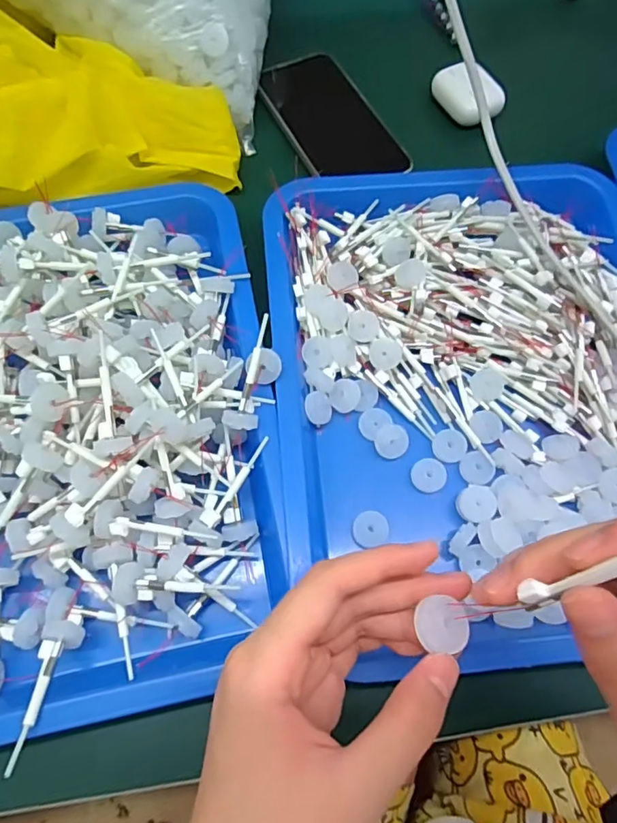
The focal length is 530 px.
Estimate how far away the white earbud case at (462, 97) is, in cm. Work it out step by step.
Opposite edges: (447, 66), (495, 117)
True size ≈ 5.9 cm
Size in the image = sqrt((495 - 447)^2 + (117 - 66)^2) = 70 px
Depth = focal length * true size / size in the image = 530 * 5.9 / 70 = 44.7 cm
